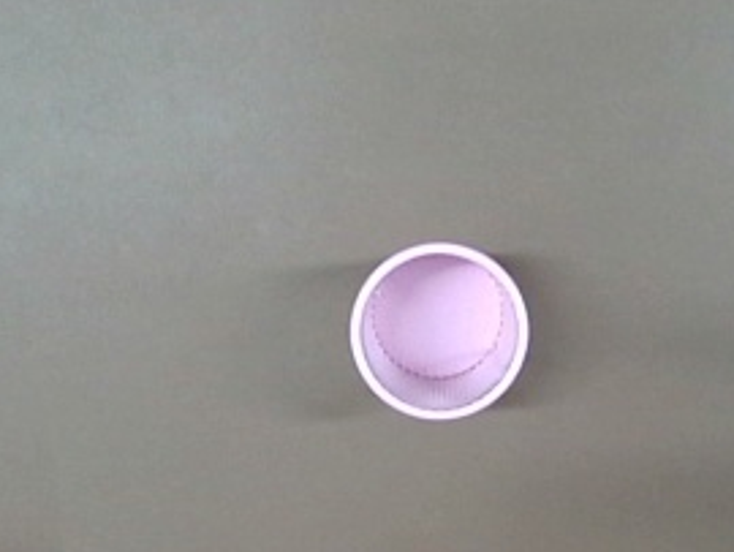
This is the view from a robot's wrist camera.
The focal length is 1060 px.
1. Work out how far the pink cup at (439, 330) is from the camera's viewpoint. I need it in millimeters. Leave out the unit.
625
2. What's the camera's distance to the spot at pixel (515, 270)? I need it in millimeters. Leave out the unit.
630
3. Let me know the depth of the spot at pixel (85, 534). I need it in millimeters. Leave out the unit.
655
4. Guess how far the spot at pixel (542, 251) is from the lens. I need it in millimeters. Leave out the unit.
629
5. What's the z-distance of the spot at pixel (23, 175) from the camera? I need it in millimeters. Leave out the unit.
644
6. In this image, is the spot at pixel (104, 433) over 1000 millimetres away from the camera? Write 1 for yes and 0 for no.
0
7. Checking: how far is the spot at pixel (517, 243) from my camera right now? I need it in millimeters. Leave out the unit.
630
